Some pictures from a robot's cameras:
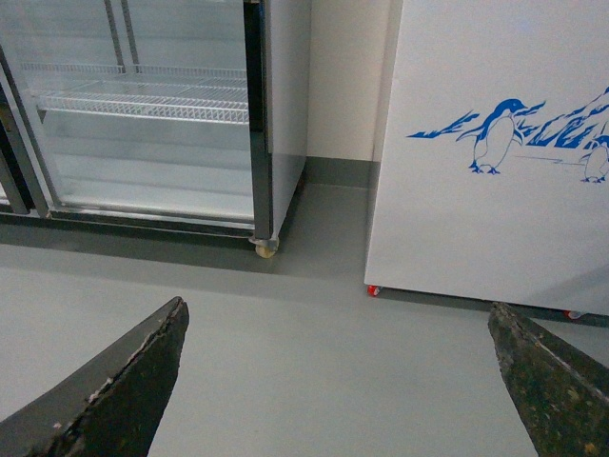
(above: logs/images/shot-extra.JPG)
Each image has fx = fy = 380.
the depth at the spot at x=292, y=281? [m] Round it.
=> Roughly 0.88 meters.
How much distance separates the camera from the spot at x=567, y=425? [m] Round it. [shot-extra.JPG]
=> The camera is 0.07 meters from the spot at x=567, y=425.
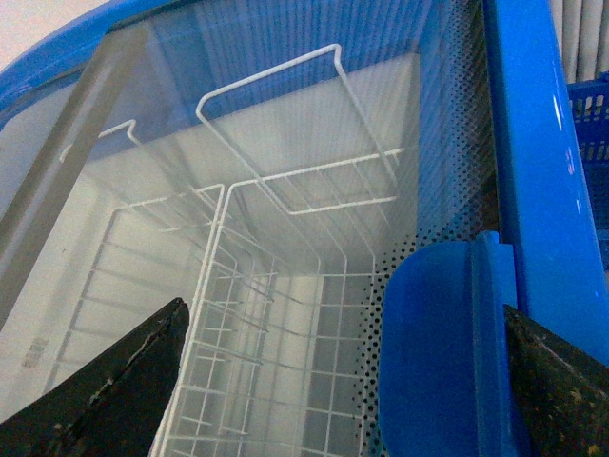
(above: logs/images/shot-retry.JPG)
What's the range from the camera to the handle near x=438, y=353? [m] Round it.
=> 0.11 meters, roughly.
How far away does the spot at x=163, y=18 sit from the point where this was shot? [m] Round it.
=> About 0.30 meters from the camera.
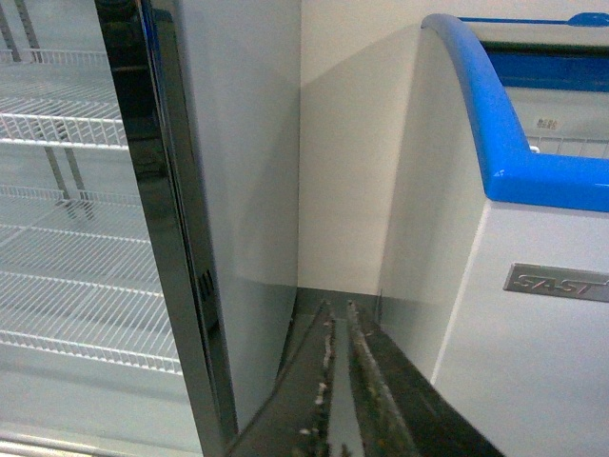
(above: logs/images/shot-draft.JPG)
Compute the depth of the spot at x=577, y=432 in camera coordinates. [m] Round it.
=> 0.34 meters, roughly.
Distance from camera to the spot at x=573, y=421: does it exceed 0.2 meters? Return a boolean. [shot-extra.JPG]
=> false
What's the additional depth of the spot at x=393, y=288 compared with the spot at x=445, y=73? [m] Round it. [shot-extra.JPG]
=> It's 0.31 meters farther away.
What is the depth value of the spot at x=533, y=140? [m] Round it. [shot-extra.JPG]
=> About 0.57 meters from the camera.
